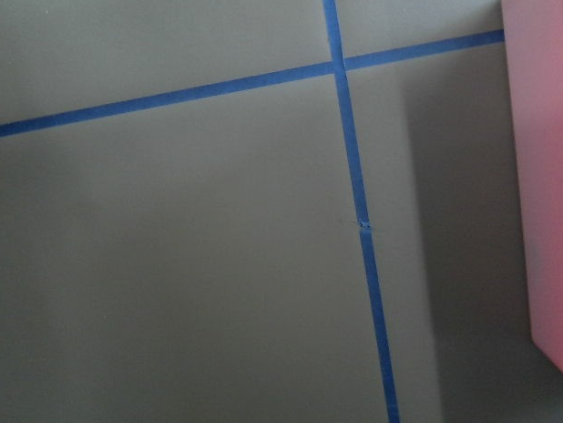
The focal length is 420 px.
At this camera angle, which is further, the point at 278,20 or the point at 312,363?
the point at 312,363

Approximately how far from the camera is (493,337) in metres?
0.367

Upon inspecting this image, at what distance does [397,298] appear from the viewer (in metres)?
0.365

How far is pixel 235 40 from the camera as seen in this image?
1.130 feet

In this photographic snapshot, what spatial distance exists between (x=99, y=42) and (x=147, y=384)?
0.296 meters

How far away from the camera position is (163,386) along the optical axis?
0.379 meters

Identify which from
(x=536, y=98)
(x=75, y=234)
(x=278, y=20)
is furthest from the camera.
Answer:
(x=75, y=234)

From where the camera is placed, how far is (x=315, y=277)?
1.198ft

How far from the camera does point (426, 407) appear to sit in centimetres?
37.5

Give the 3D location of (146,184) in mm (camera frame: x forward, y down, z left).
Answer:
(360, -23, 114)

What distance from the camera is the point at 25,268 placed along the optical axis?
37.0 cm

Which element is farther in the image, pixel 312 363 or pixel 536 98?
pixel 312 363

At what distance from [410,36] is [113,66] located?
242 mm

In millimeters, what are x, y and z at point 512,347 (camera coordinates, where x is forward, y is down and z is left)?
(367, 119, -202)

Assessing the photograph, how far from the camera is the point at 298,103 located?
349 mm

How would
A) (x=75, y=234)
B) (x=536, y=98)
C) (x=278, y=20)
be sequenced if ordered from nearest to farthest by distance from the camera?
(x=536, y=98) < (x=278, y=20) < (x=75, y=234)

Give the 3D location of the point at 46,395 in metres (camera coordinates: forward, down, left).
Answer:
(0.383, 0.167, 0.213)

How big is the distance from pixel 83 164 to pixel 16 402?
228mm

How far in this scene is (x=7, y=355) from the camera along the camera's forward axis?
0.379 metres

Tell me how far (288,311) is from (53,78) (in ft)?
0.910

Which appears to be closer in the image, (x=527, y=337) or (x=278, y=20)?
(x=278, y=20)

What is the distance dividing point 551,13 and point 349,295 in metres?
0.248

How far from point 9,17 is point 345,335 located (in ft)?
1.270
